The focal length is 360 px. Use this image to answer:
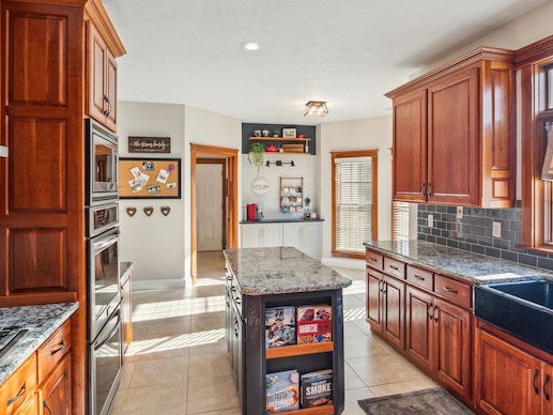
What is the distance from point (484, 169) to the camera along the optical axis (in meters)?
2.55

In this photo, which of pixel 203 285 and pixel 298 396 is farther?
pixel 203 285

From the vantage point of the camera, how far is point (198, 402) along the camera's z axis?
2.51 m

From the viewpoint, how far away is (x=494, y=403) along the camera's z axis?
2.08 meters

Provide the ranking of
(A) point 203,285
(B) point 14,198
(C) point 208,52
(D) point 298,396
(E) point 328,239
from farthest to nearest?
(E) point 328,239, (A) point 203,285, (C) point 208,52, (D) point 298,396, (B) point 14,198

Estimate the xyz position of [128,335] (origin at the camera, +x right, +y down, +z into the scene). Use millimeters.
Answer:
(-1407, 1219, 3401)

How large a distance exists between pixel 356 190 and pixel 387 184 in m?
0.57

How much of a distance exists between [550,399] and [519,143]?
1710 mm

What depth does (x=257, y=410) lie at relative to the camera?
6.76ft

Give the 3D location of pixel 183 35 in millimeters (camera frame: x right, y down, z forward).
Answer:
(-765, -1409, 2941)

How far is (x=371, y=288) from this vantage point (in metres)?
3.49

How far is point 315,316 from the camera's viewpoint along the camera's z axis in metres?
2.14

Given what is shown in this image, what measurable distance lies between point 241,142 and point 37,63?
4650 millimetres

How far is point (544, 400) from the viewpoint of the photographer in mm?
1759

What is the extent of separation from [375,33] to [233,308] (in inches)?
95.4

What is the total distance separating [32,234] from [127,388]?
4.88 feet

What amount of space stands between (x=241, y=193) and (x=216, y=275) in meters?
1.52

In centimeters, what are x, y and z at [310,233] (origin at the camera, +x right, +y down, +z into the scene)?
(63, 49, 662)

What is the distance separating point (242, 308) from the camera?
7.05ft

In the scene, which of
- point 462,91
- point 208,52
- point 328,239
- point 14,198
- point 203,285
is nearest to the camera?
point 14,198

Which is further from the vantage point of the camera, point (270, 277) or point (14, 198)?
point (270, 277)

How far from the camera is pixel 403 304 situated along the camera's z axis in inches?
117

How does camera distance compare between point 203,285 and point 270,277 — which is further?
point 203,285
